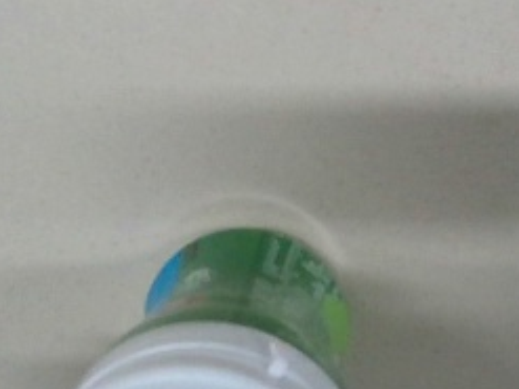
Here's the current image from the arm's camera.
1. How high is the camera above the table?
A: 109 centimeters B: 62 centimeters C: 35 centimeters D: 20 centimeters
D: 20 centimeters
